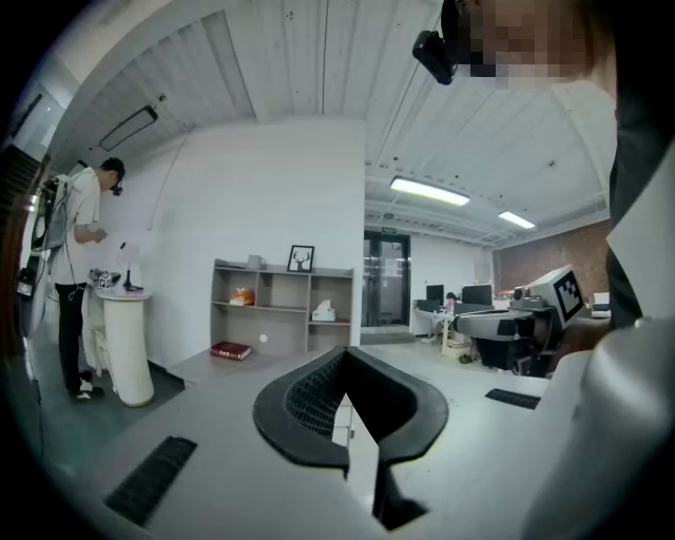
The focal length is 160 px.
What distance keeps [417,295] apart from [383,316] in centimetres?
100.5

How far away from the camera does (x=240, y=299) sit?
2.746 ft

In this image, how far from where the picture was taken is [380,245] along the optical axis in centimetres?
383.5

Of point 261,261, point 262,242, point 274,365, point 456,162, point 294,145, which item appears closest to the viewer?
point 274,365

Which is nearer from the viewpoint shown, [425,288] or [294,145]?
[294,145]

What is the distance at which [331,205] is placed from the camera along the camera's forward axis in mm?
1120

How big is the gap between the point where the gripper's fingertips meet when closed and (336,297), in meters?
0.94

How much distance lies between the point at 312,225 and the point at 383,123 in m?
1.46

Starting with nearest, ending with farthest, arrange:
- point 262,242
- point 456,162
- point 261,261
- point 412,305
point 261,261 < point 262,242 < point 456,162 < point 412,305

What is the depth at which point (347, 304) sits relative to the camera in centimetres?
104.1

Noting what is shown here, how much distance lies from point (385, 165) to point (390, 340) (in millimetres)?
3358

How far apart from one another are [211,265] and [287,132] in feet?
4.41

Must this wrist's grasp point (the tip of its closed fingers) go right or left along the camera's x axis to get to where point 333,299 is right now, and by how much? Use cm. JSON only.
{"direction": "left", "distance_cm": 5.8}

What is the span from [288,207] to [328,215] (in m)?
0.30

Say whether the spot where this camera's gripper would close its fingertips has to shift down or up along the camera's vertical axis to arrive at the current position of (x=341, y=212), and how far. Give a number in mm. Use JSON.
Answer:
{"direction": "up", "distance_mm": 468}

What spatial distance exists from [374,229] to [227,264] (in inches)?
129.52

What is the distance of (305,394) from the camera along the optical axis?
0.06 metres

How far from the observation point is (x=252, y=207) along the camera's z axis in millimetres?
1058

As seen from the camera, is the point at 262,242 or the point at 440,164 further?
the point at 440,164

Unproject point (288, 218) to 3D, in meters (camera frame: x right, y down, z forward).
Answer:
(-0.375, -0.360, 1.073)

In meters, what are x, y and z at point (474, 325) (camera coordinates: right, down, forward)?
(0.174, 0.074, 0.168)

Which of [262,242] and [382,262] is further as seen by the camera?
[382,262]

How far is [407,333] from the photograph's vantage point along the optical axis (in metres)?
3.57

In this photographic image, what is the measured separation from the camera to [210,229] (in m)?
1.00

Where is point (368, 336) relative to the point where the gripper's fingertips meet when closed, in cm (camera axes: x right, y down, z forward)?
(60.6, 147.5, 331.3)

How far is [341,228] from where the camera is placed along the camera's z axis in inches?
43.47

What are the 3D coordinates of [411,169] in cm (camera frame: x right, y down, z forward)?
(101.9, -145.6, 198.2)
